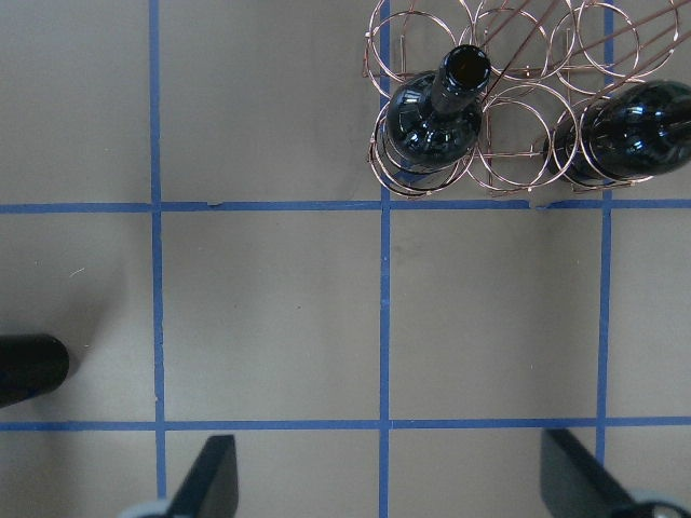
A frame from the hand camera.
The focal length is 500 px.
Along the approach direction, how far must the gripper still advance to reach the bottle at (435, 112)?
7.7 in along the approach axis.

Please give the horizontal and the vertical move that line up the jaws with the bottle at (435, 112).
Go 1.9 in right and 5.6 in up.

